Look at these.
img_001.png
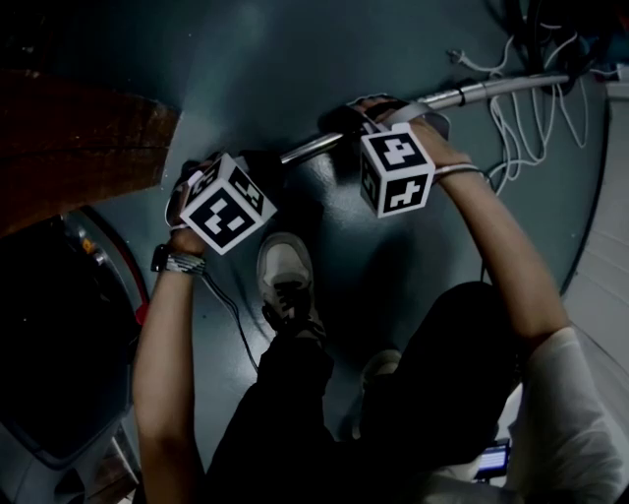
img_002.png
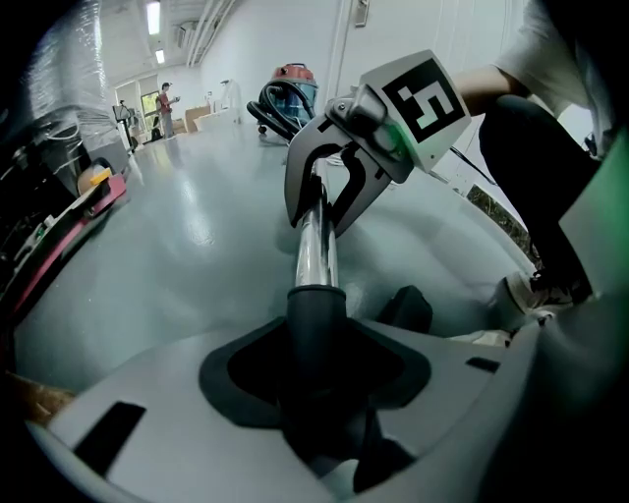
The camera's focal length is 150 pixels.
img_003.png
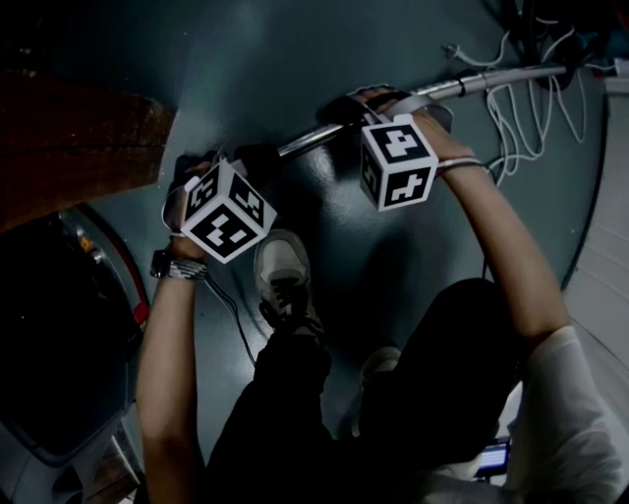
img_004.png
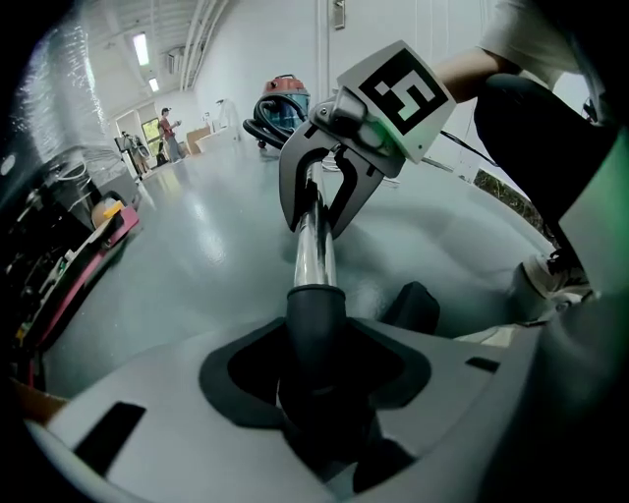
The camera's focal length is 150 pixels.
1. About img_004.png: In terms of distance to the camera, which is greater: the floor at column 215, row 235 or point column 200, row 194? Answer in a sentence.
Point column 200, row 194 is farther.
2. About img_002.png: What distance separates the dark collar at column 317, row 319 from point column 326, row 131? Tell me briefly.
Estimated: 15.1 cm.
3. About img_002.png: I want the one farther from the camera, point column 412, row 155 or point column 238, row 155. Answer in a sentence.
Point column 238, row 155, it's more distant.
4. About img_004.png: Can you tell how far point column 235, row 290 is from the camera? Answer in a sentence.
It's roughly 17.8 cm from the lens.
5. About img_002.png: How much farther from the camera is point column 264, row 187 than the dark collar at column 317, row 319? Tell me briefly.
21.8 cm behind.
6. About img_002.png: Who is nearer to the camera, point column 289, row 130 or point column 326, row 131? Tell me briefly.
Closer: point column 326, row 131
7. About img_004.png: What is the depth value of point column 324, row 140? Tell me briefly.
About 12.2 cm from the camera.
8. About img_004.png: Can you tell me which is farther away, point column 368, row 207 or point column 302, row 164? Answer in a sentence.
It would be point column 368, row 207.
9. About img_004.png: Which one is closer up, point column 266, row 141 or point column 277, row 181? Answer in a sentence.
Point column 277, row 181 sits closer.
